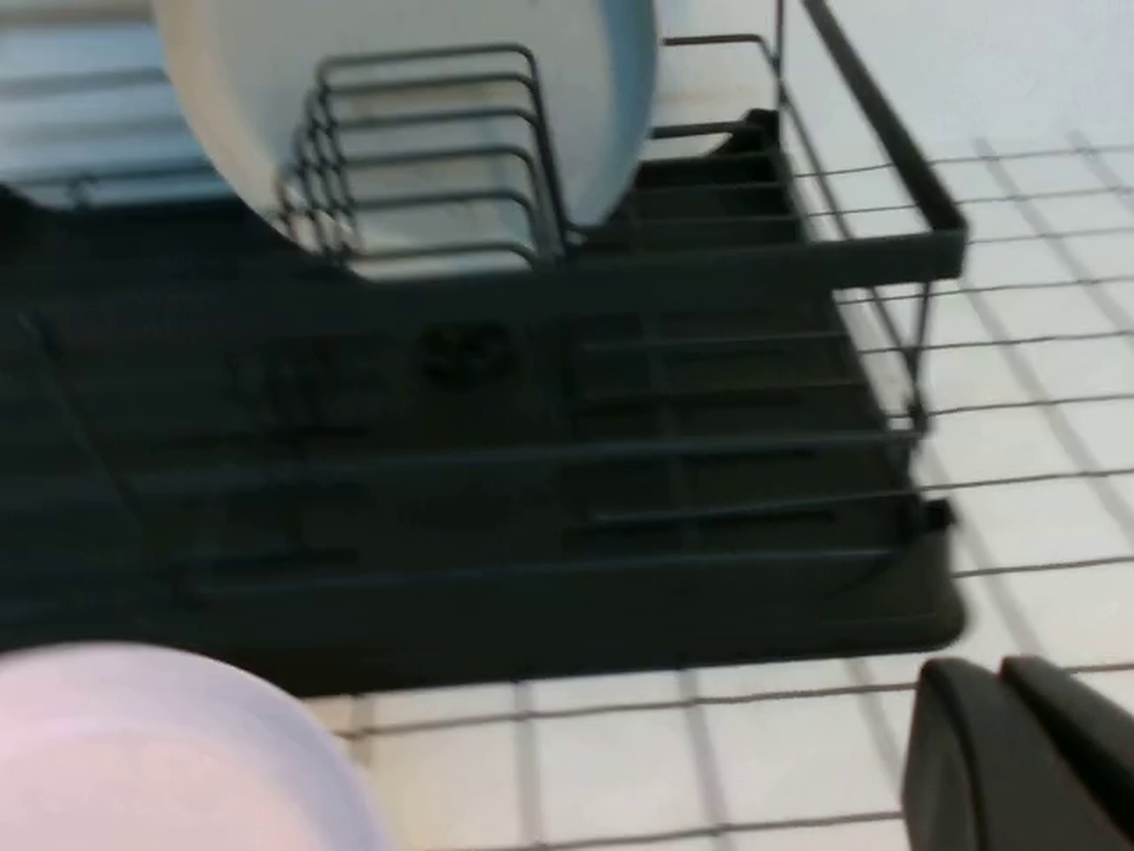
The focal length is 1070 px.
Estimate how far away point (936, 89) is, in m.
0.550
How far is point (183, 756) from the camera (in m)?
0.293
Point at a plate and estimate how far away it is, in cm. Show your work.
Pixel: (241, 57)
Edges: (201, 139), (645, 139)
Apparent size = 645 - 201 = 444 px
Actual size: about 18.0 cm
Distance from the camera = focal length * actual size / apparent size = 1070 * 18.0 / 444 = 43.4 cm
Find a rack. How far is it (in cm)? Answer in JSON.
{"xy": [615, 497], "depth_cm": 36.1}
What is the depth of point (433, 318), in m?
0.245
